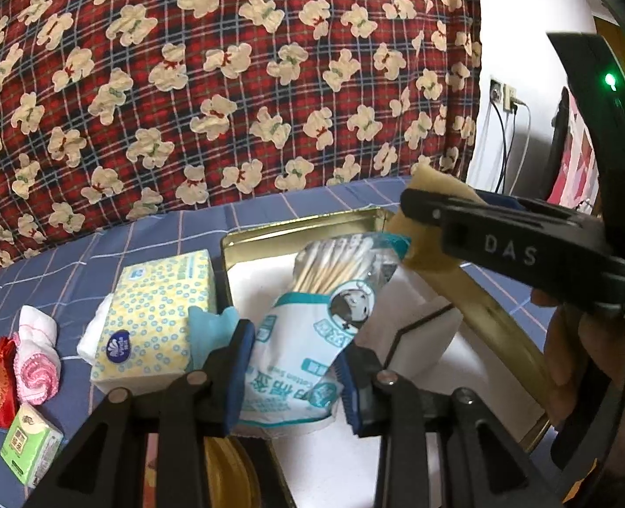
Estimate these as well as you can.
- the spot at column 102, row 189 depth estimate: 324 mm.
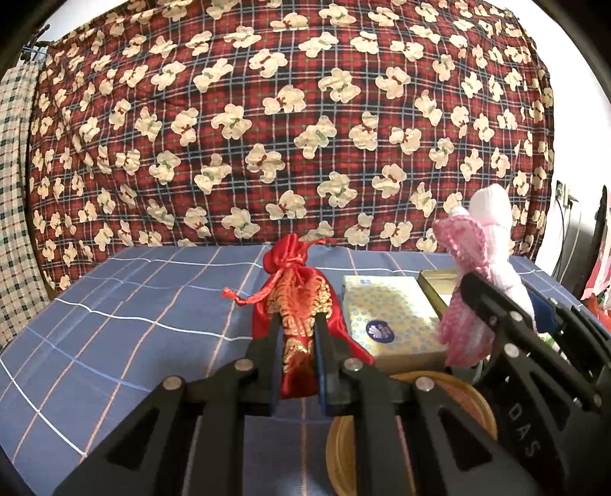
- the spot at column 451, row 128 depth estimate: 367 mm.
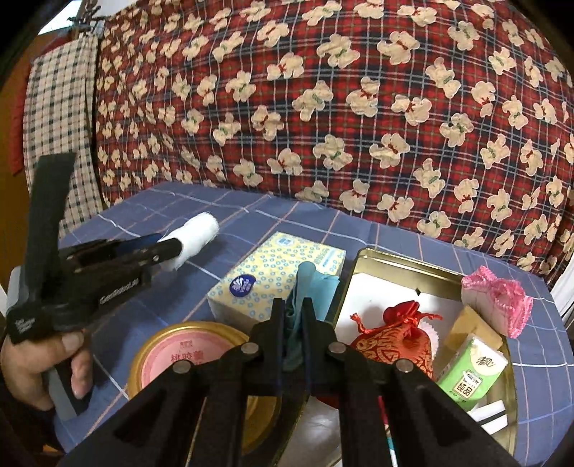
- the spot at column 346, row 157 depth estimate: 387 mm.
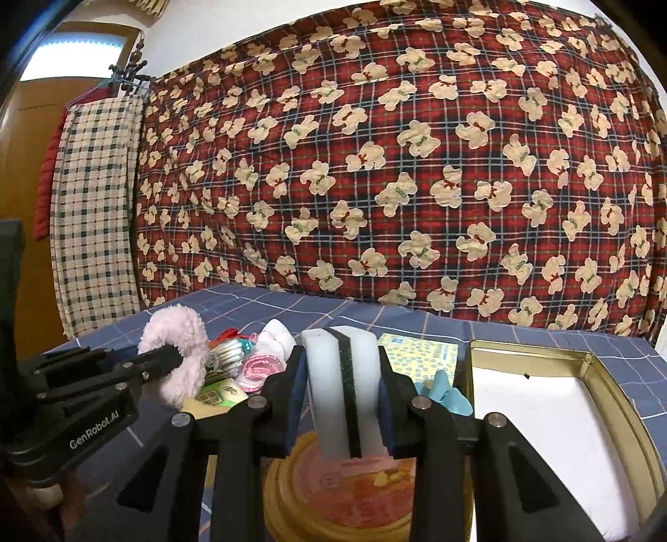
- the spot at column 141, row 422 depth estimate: 175 mm.
